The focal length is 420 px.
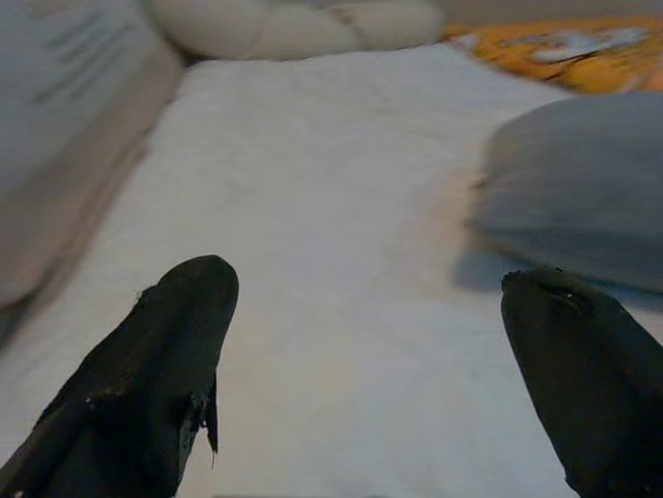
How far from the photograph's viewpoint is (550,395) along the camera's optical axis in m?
0.08

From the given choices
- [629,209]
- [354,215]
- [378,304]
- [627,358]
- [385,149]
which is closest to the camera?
[627,358]

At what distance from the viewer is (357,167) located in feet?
1.98

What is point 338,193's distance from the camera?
54.6 centimetres

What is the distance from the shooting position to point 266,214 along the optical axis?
0.51m

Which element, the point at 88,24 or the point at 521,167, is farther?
the point at 88,24

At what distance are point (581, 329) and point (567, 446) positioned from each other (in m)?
0.02

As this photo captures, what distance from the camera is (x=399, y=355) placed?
344 millimetres

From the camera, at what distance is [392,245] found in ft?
1.50

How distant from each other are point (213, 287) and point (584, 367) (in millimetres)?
71

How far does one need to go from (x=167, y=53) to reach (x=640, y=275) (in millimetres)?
983

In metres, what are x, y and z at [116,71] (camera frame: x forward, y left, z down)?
(0.710, 0.368, -0.302)

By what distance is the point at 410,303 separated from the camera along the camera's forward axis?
389 mm

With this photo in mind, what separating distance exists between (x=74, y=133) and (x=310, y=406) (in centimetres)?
48.8

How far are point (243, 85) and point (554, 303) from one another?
91.8cm

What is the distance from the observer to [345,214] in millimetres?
508

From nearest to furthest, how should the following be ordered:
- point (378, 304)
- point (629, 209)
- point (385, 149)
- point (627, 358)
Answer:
point (627, 358)
point (629, 209)
point (378, 304)
point (385, 149)

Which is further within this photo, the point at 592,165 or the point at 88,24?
the point at 88,24

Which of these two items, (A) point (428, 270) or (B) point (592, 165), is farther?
(A) point (428, 270)

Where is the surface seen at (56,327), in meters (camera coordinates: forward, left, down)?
(0.378, 0.249, 0.069)

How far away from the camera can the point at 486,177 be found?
386mm

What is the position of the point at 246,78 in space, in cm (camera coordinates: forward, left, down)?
(92.9, 19.5, -37.7)

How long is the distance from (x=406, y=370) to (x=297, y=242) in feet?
0.64
